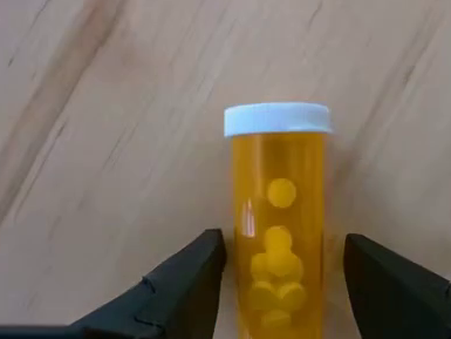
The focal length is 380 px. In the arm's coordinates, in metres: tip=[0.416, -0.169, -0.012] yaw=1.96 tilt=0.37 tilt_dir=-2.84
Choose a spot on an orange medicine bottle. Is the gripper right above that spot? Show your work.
Orange medicine bottle: at (278, 242)
Spot straight below the gripper: (289, 252)
Gap right in the image ≈ -0.005 m
Gap up in the image ≈ 0.005 m
Image right, in the arm's axes = (cos(yaw), sin(yaw)) = (cos(1.96), sin(1.96)) = (-0.379, 0.925)
Image up, in the arm's axes = (-sin(yaw), cos(yaw)) = (-0.925, -0.379)
Move = gap right × image right + gap up × image up = -0.005 × (-0.379, 0.925) + 0.005 × (-0.925, -0.379) = (-0.003, -0.007) m
Goal = tip + move = (0.416, -0.169) + (-0.003, -0.007) = (0.413, -0.176) m
Length of the move = √((-0.003)² + (-0.007)²) = 0.008 m
Lined up (within 0.02 m)? 0.008 < 0.02, so yes
